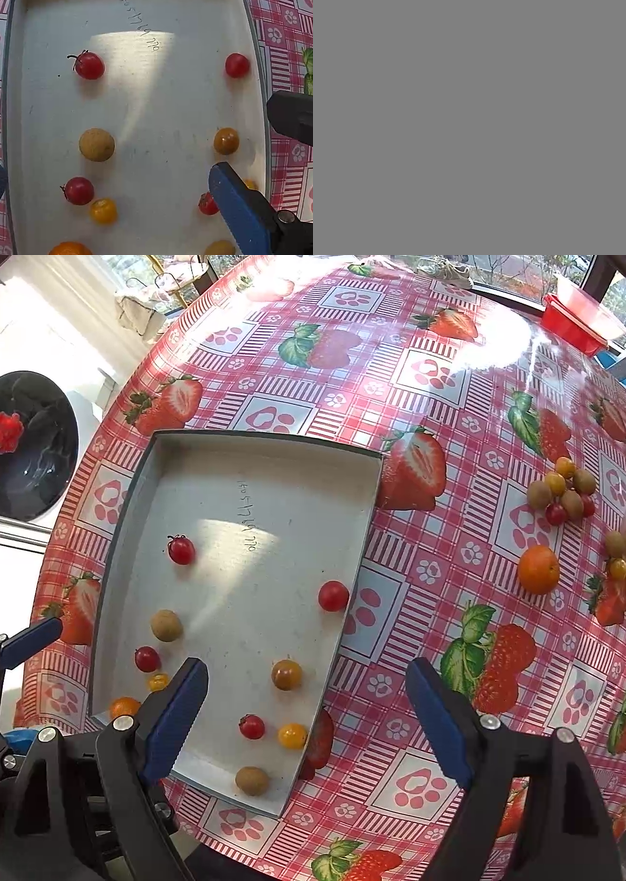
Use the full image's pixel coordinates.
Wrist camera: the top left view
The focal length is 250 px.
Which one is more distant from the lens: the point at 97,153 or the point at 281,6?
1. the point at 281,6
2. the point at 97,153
1.
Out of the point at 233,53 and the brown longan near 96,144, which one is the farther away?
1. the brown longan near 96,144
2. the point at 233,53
2.
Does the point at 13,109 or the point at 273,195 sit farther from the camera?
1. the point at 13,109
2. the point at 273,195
2.
